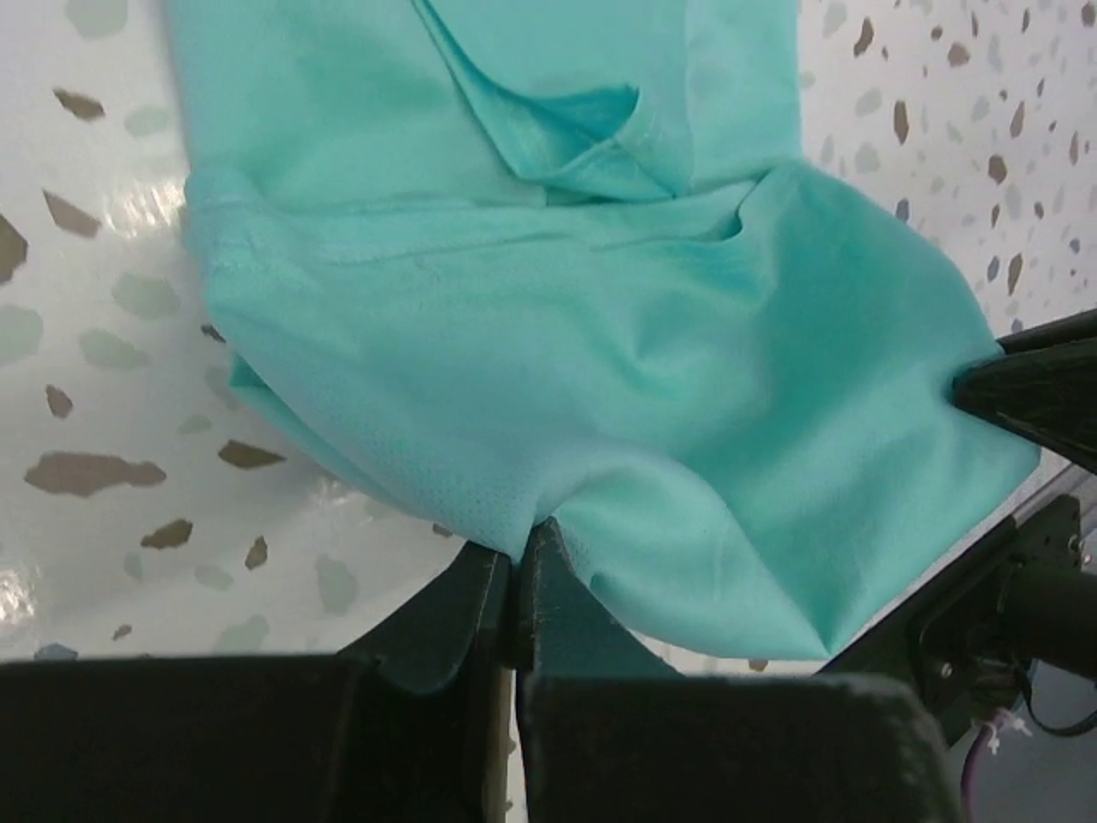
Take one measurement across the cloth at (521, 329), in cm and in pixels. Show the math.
Real size ≈ 21.6 cm
Edges: (220, 329), (988, 329)
Size in pixels = 988 - 220 = 768 px
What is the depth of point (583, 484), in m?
0.154
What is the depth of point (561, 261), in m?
0.228
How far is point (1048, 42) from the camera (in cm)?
39.9
